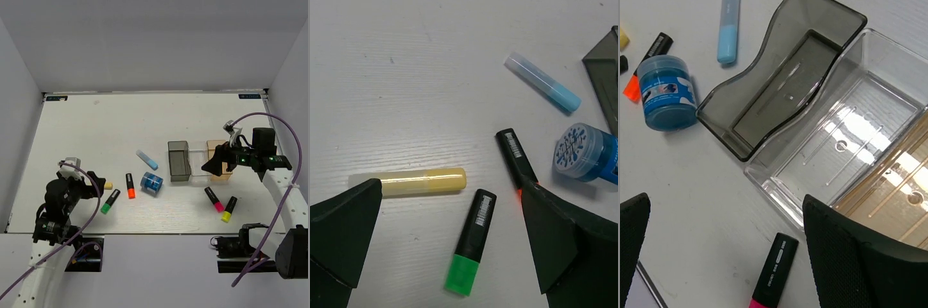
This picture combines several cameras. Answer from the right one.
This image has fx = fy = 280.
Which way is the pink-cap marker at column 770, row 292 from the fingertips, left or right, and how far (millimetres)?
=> right 40 millimetres
